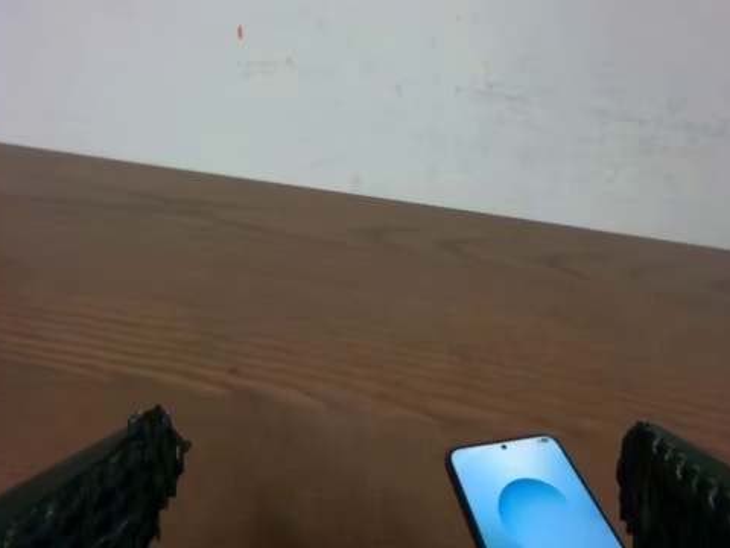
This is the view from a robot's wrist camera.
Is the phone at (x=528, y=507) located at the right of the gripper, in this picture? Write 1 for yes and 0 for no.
1
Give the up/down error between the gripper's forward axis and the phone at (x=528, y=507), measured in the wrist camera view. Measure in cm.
down 16.0
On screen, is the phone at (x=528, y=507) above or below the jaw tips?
below
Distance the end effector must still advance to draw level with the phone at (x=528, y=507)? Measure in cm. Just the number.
11.4
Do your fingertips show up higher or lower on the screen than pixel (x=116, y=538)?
higher
